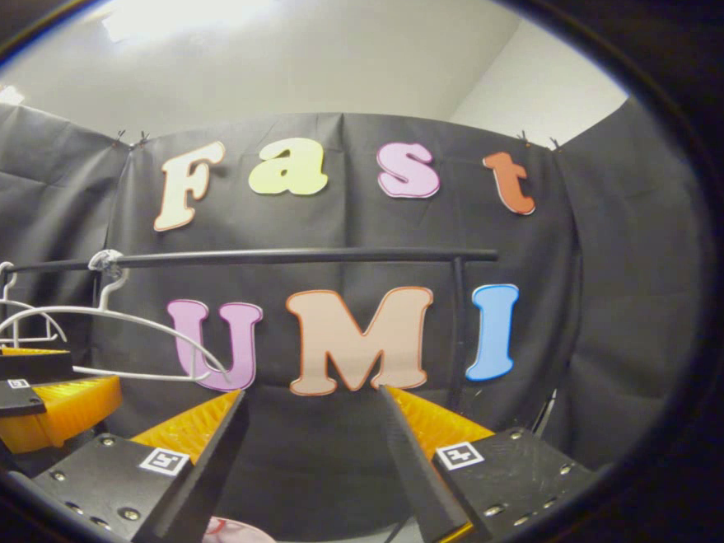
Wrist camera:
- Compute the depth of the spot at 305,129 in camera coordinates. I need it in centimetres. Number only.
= 80.7
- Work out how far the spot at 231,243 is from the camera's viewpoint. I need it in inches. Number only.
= 25.8
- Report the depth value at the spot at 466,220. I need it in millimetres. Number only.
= 730
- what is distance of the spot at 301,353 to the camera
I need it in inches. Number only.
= 22.9
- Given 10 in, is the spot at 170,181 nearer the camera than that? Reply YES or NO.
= NO
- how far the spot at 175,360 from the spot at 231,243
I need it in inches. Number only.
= 16.1
